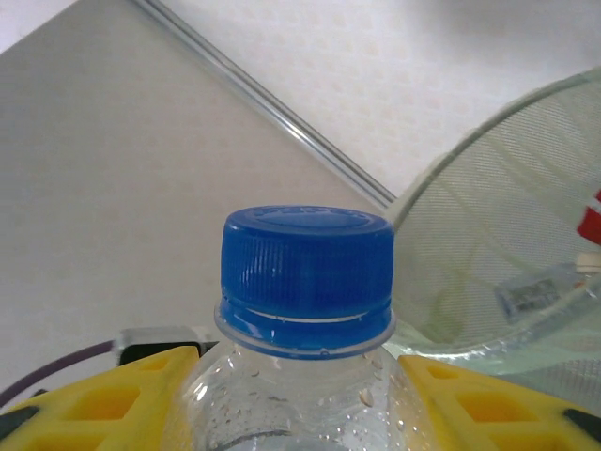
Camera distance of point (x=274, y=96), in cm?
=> I'd estimate 85.2 cm.
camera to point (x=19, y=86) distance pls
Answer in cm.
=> Estimated at 65.1 cm.
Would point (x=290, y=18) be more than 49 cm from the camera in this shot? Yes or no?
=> Yes.
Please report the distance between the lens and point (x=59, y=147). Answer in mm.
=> 660 mm from the camera.
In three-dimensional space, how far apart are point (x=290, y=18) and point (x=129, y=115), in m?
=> Close to 0.365 m.
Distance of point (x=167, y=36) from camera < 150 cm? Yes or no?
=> Yes.
